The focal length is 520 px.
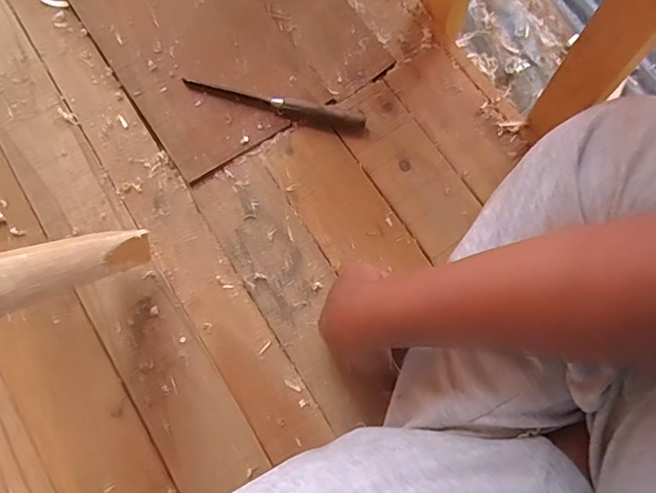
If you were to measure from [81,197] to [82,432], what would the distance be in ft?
0.810

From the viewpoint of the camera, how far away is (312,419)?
50.9 centimetres

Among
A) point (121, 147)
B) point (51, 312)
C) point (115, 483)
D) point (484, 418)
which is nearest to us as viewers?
point (484, 418)

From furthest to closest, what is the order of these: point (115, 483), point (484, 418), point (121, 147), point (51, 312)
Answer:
point (121, 147) > point (51, 312) > point (115, 483) > point (484, 418)

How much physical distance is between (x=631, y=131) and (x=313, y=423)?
373 mm

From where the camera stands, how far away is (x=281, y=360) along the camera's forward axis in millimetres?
524

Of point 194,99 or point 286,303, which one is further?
point 194,99

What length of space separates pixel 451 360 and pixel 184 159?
358mm

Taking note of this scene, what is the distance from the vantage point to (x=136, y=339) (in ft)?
1.718

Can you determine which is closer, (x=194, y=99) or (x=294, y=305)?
(x=294, y=305)

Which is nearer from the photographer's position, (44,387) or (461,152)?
(44,387)

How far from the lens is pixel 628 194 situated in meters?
0.353

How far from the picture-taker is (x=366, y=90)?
606 millimetres

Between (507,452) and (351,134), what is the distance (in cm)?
36.6

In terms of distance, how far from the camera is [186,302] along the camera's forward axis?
0.539 metres

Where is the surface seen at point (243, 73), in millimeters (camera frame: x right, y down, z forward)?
(-100, -206, 614)

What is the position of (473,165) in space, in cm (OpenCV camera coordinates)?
(16.3, -9.1, 57.9)

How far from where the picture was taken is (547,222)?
381 mm

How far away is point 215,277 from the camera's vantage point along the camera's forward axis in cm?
54.7

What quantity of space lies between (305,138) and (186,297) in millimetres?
221

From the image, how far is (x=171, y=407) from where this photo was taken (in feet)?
1.665

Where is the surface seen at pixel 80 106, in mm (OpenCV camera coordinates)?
(-290, -164, 604)

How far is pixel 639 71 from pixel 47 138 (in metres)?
1.297
